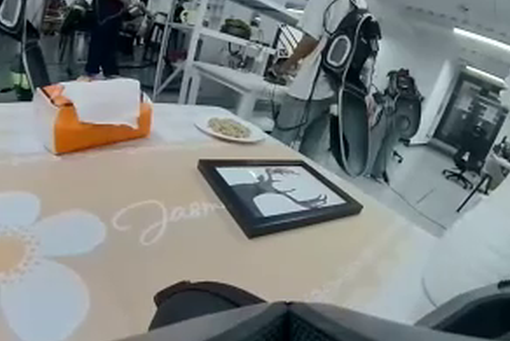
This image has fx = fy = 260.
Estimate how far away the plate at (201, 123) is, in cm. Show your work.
Real span: about 14.5 cm
Edges: (197, 120), (263, 136)
Apparent span = sqrt((263 - 197)^2 + (136 - 120)^2) = 68 px
Depth = focal length * real span / apparent span = 260 * 14.5 / 68 = 55.4 cm
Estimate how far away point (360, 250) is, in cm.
30.7
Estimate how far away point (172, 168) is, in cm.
34.1
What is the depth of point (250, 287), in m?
0.21
